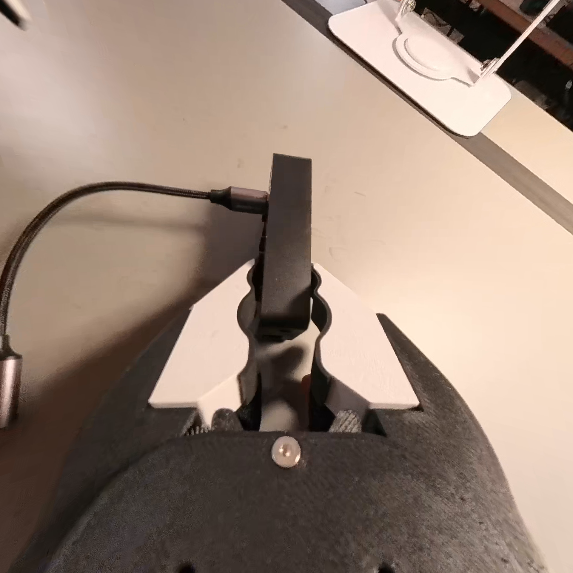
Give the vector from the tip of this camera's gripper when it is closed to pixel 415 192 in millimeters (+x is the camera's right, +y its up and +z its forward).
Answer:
(124, 75, 74)

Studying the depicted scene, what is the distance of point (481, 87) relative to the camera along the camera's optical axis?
0.311 meters

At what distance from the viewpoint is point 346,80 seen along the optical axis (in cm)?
26.5

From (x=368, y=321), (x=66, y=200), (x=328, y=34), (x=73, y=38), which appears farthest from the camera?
(x=328, y=34)

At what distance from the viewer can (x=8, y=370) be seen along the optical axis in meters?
0.114

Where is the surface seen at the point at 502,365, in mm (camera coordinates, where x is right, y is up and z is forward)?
(164, -60, 183)

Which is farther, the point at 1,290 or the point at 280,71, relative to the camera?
the point at 280,71

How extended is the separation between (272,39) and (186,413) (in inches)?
14.31

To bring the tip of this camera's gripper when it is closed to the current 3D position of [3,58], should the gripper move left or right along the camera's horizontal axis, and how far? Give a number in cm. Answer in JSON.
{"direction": "left", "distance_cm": 21.6}

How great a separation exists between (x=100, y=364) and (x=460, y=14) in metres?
1.795

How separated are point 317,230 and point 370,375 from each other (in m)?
0.138

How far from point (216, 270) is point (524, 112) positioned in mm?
454

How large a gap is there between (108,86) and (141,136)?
0.190 ft

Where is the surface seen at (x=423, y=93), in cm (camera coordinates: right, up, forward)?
(15.9, 22.5, 28.0)

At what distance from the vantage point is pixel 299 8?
0.295 metres

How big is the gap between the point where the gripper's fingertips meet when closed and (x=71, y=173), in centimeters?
16.0

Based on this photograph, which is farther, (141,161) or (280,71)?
(280,71)

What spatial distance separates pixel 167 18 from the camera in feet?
0.786

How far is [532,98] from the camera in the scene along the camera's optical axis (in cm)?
152.0

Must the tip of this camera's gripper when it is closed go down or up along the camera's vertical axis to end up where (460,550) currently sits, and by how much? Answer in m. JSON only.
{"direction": "down", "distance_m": 0.057}

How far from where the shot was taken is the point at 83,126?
0.179 metres

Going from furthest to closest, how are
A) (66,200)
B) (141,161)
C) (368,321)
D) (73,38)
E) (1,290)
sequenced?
(73,38)
(141,161)
(66,200)
(1,290)
(368,321)

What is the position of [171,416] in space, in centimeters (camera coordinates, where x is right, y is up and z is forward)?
(-2.9, -3.3, 6.0)

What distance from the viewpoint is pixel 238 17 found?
0.864 ft

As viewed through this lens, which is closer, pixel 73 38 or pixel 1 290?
pixel 1 290

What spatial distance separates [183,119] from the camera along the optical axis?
0.658ft

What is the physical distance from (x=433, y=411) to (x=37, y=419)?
6.81 inches
